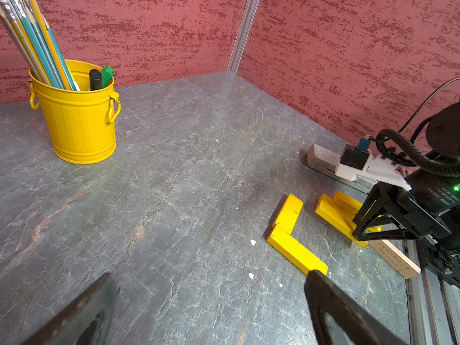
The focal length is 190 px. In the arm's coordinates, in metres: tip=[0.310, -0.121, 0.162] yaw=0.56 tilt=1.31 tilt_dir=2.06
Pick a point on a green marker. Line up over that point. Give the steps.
Green marker: at (107, 72)
Going straight down, the gripper lands at: (172, 342)
Error right in the picture ≈ -0.148 m
Error up in the picture ≈ 0.257 m
Picture right, in the arm's axes = (cos(yaw), sin(yaw)) = (cos(0.56), sin(0.56)) = (0.847, 0.531)
Picture up, in the arm's axes = (-sin(yaw), cos(yaw)) = (-0.531, 0.847)
Move = error right · picture right + error up · picture up = -0.148 · (0.847, 0.531) + 0.257 · (-0.531, 0.847) = (-0.262, 0.139) m
Target = tip + move = (0.310, -0.121) + (-0.262, 0.139) = (0.048, 0.018) m
Length of the move = √((-0.262)² + 0.139²) = 0.297 m
Lined up already (within 0.02 m)? 0.297 ≥ 0.02, so no
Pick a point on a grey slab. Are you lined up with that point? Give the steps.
Grey slab: at (156, 216)
Going straight down, the gripper lands at: (172, 342)
Error right in the picture ≈ -0.044 m
Error up in the picture ≈ 0.135 m
Picture right, in the arm's axes = (cos(yaw), sin(yaw)) = (cos(0.56), sin(0.56)) = (0.847, 0.531)
Picture up, in the arm's axes = (-sin(yaw), cos(yaw)) = (-0.531, 0.847)
Move = error right · picture right + error up · picture up = -0.044 · (0.847, 0.531) + 0.135 · (-0.531, 0.847) = (-0.109, 0.091) m
Target = tip + move = (0.310, -0.121) + (-0.109, 0.091) = (0.201, -0.030) m
Length of the move = √((-0.109)² + 0.091²) = 0.142 m
Lined up (within 0.02 m)? 0.142 ≥ 0.02, so no
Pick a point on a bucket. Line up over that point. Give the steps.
Bucket: at (80, 113)
Going straight down, the gripper lands at: (172, 342)
Error right in the picture ≈ -0.165 m
Error up in the picture ≈ 0.203 m
Picture right, in the arm's axes = (cos(yaw), sin(yaw)) = (cos(0.56), sin(0.56)) = (0.847, 0.531)
Picture up, in the arm's axes = (-sin(yaw), cos(yaw)) = (-0.531, 0.847)
Move = error right · picture right + error up · picture up = -0.165 · (0.847, 0.531) + 0.203 · (-0.531, 0.847) = (-0.248, 0.084) m
Target = tip + move = (0.310, -0.121) + (-0.248, 0.084) = (0.062, -0.037) m
Length of the move = √((-0.248)² + 0.084²) = 0.262 m
Lined up already (within 0.02 m)? 0.262 ≥ 0.02, so no
